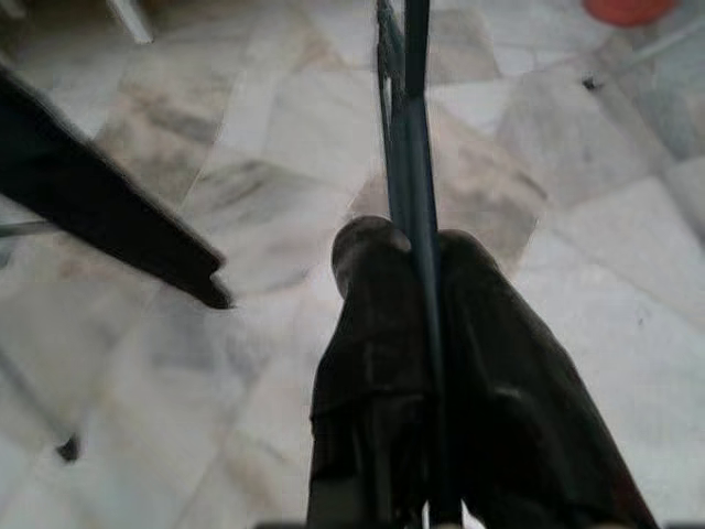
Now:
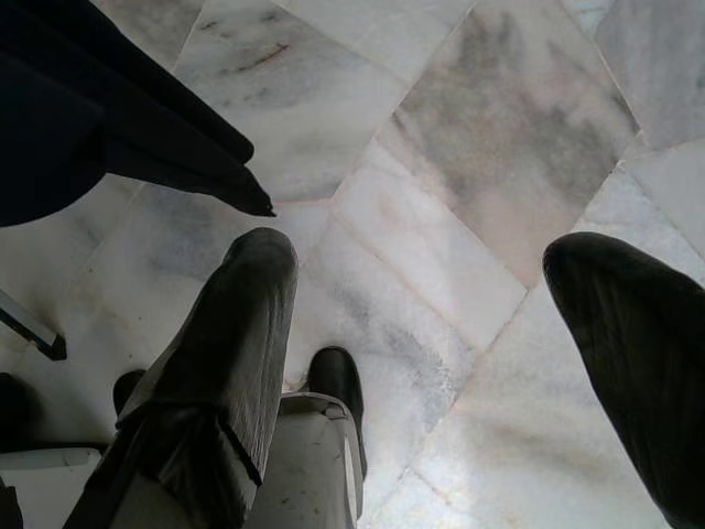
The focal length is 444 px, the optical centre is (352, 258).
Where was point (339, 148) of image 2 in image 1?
[305, 246]
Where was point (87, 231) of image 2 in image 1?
[103, 339]
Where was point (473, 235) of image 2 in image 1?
hidden
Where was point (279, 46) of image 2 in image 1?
[256, 184]
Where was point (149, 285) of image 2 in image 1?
[150, 377]
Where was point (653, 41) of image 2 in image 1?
[541, 135]
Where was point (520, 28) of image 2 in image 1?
[436, 142]
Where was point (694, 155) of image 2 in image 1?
[600, 208]
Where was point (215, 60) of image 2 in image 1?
[209, 200]
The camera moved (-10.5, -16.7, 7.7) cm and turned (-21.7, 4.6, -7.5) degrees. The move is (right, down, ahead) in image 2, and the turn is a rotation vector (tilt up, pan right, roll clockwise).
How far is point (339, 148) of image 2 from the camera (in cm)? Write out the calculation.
Same point in image 1: (305, 246)
Lens distortion: small
Corrected for the turn = (305, 246) rotated by (21.7, -4.6, 7.5) degrees = (276, 57)
Parallax in y = 57 − 148 = -91 px
Pixels from centre = 57 − 258 = -201 px
Depth = (focal length × move down − pixels from centre × move ahead) / parallax = (444 × (-16.7) − (-201) × 7.7) / (-91) = (-7414.8 − (-1547.7)) / (-91) = -5867.1 / (-91) = 64.5 cm
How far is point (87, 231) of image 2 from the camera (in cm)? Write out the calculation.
Same point in image 1: (103, 339)
Lens distortion: small
Corrected for the turn = (103, 339) rotated by (21.7, -4.6, 7.5) degrees = (51, 131)
Parallax in y = 131 − 231 = -100 px
Pixels from centre = 131 − 258 = -127 px
Depth = (focal length × move down − pixels from centre × move ahead) / parallax = (444 × (-16.7) − (-127) × 7.7) / (-100) = (-7414.8 − (-977.9)) / (-100) = -6436.9 / (-100) = 64.4 cm
